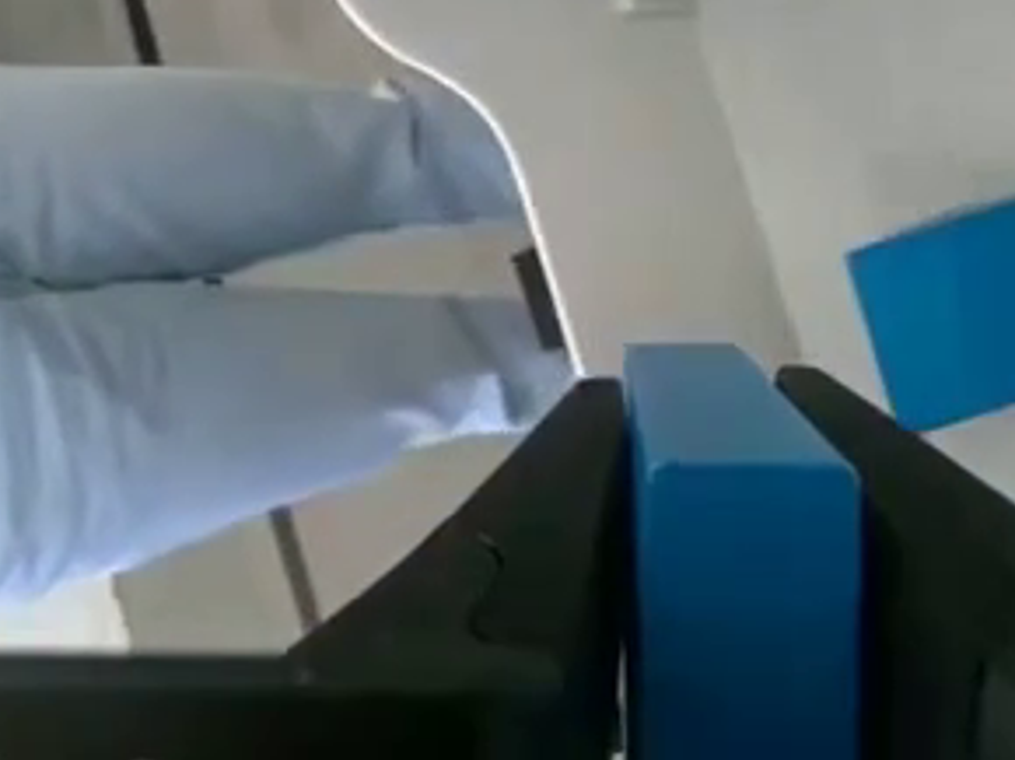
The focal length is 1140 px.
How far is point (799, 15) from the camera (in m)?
0.207
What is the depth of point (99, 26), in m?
1.958
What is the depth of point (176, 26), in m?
1.800
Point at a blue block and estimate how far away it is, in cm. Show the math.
Pixel: (740, 464)
Opposite edges: (635, 599), (862, 595)
Apparent size = √((862 - 635)² + (599 - 595)²) = 227 px
Actual size ≈ 1.4 cm
Depth = focal length · actual size / apparent size = 1140 · 1.4 / 227 = 7.0 cm
